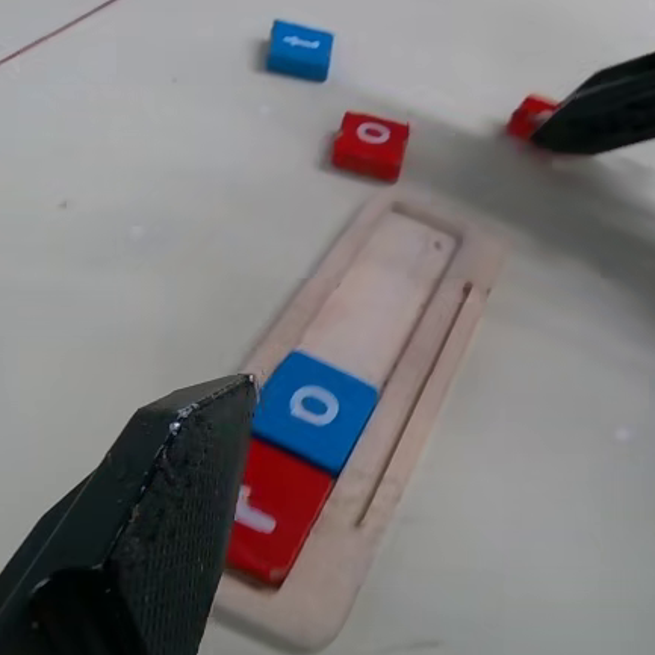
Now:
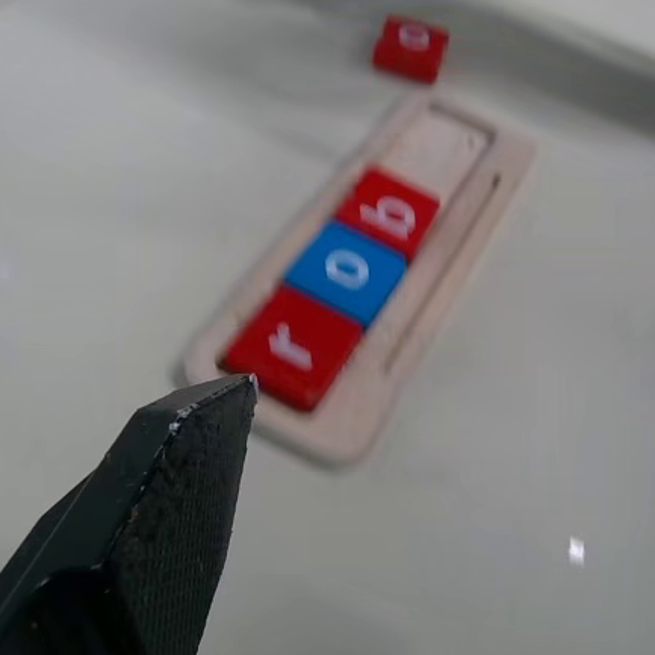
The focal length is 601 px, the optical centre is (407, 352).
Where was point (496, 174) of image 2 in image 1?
[467, 282]
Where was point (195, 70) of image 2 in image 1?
[140, 179]
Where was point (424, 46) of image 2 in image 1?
[384, 144]
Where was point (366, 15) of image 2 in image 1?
[323, 109]
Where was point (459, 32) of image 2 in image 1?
[418, 128]
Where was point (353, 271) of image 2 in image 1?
[320, 410]
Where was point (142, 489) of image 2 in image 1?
on the gripper
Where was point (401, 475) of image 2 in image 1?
out of view
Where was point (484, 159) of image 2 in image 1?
[453, 265]
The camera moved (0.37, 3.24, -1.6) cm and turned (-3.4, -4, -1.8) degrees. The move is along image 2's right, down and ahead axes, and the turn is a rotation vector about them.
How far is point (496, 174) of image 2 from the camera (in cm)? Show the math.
In image 1: (467, 282)
Lens distortion: small
Without the rotation = (467, 282) rotated by (3.4, 4, 1.8) degrees = (513, 247)
Parallax in y = 247 − 174 = 73 px
Pixels from centre = 247 − 352 = -105 px
Depth = (focal length × move down − pixels from centre × move ahead) / parallax = (601 × 3.24 − (-105) × (-1.6)) / 73 = (1947.24 − 168) / 73 = 1779.24 / 73 = 24.4 cm
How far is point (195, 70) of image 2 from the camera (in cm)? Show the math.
In image 1: (140, 179)
Lens distortion: small
Without the rotation = (140, 179) rotated by (3.4, 4, 1.8) degrees = (190, 137)
Parallax in y = 137 − 70 = 67 px
Pixels from centre = 137 − 352 = -215 px
Depth = (focal length × move down − pixels from centre × move ahead) / parallax = (601 × 3.24 − (-215) × (-1.6)) / 67 = (1947.24 − 344) / 67 = 1603.24 / 67 = 23.9 cm
